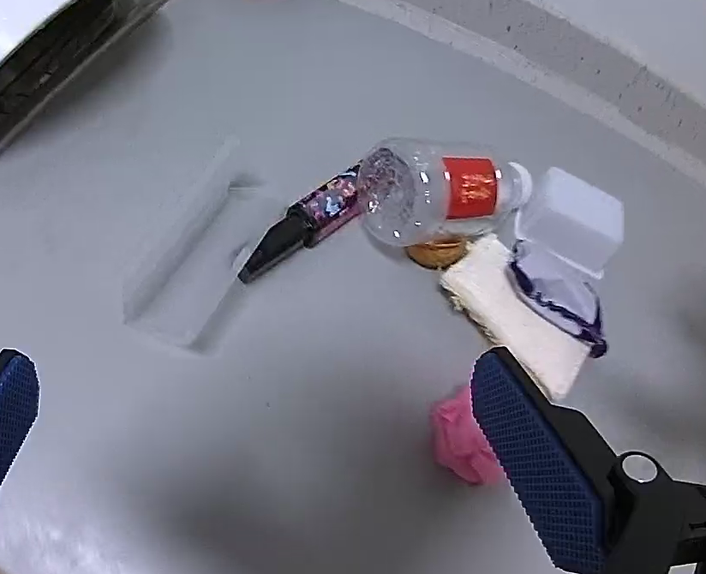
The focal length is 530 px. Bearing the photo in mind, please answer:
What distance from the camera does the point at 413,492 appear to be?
258 millimetres

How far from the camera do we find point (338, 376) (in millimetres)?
277

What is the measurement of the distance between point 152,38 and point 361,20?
187 millimetres

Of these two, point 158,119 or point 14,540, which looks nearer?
point 14,540

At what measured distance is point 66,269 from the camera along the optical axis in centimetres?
25.9

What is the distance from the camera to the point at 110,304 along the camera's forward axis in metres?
0.26

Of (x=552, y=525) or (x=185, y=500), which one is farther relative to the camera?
(x=185, y=500)

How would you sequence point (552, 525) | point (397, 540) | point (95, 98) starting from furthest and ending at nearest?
point (95, 98) > point (397, 540) > point (552, 525)

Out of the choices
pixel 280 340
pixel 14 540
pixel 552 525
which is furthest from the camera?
pixel 280 340

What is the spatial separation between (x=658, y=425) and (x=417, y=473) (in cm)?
18.6

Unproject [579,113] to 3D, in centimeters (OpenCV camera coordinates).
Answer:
(22.1, -15.3, 44.8)

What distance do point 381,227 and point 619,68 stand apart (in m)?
0.34

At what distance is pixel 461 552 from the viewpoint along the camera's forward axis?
249 mm

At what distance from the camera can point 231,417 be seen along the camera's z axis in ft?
0.83

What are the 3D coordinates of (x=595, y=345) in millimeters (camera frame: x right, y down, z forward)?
(152, 40, 304)

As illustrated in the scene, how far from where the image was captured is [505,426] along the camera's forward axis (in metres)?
0.10

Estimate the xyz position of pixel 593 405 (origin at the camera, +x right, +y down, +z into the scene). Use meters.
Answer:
(0.155, 0.079, 0.308)

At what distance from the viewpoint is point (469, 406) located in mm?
256

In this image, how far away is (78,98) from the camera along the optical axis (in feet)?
1.02

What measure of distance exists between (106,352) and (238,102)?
0.651ft

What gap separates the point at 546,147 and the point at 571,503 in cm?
38.3

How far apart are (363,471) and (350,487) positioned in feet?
0.03

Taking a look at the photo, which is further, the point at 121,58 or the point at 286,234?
the point at 121,58
